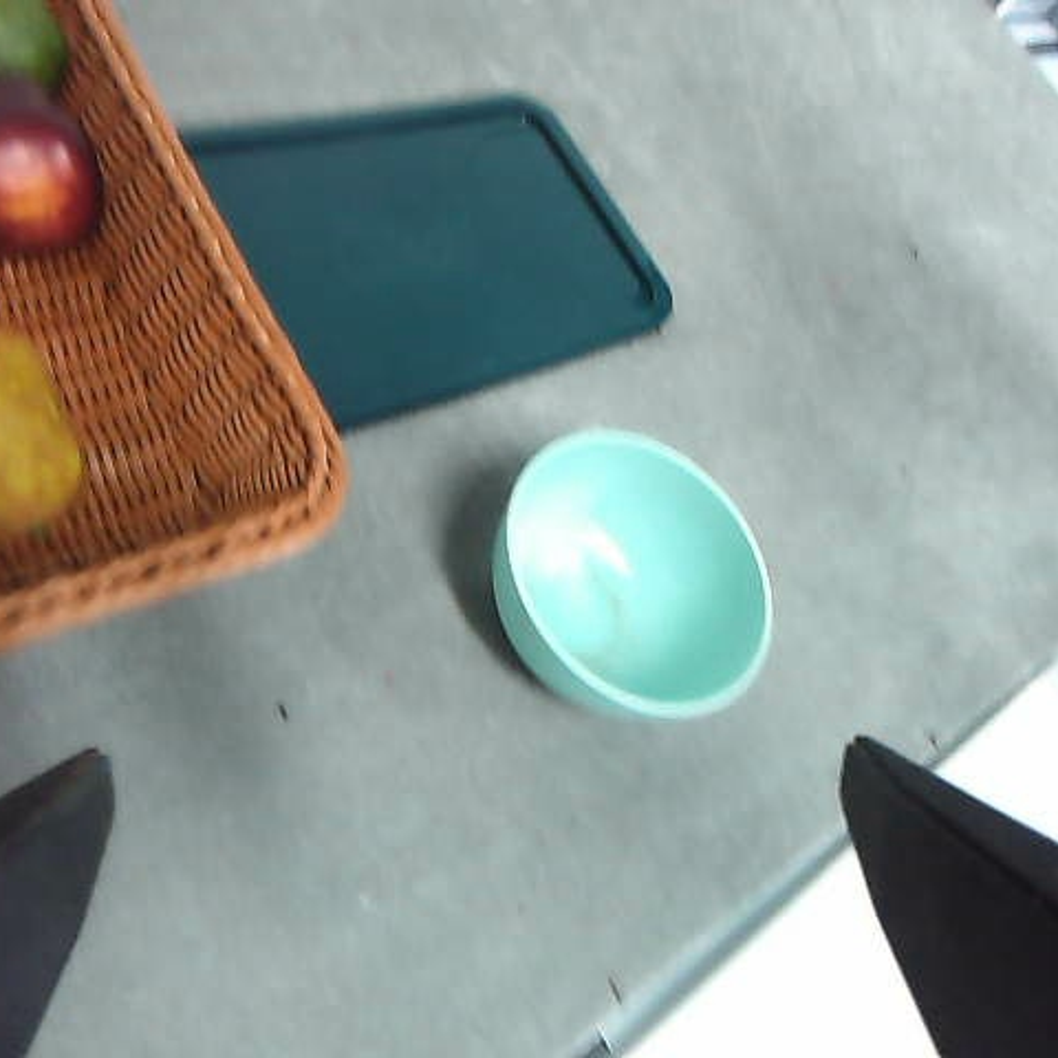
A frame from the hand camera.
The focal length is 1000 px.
Prompt: Planning a pinch grasp on the teal bowl near (635, 574): how wide is it, in m?
Response: Approximately 0.120 metres.

Prompt: From where this photo was taken, how far away is the dark red fruit near (5, 168), in m?
Response: Approximately 0.350 metres.

Prompt: If I'm looking through this camera, how far away is the dark flat plate near (411, 245), in m?
Response: Approximately 0.494 metres.

Prompt: Range to the teal bowl near (635, 574), in m?
Response: Approximately 0.459 metres.

